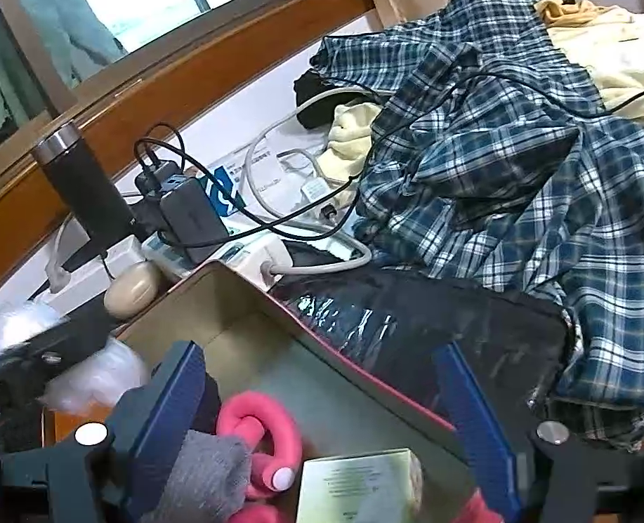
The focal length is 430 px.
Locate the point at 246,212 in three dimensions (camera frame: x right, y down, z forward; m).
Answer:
(-0.091, -0.058, 0.509)

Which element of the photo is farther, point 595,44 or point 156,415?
point 595,44

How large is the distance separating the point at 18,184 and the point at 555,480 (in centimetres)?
73.6

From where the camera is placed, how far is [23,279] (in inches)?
23.19

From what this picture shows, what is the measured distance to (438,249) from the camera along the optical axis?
31.8 cm

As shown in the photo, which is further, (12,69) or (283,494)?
(12,69)

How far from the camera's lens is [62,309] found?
1.551 feet

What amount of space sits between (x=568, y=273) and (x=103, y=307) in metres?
0.453

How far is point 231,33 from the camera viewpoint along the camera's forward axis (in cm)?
77.0

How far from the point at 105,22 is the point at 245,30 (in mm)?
307

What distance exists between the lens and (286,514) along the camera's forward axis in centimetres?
17.4

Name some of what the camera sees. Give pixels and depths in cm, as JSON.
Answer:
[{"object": "grey sock", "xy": [189, 493], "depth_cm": 14.9}, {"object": "pale green carton", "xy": [358, 514], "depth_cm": 13.5}]

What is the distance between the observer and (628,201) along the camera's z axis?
10.00 inches

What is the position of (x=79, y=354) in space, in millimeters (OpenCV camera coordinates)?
(-98, 39, 153)

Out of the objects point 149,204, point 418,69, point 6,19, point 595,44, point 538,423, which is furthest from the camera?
point 6,19

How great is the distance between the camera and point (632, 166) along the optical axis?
25.7 centimetres

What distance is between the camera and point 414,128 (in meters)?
0.386

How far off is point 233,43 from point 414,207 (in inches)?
25.24
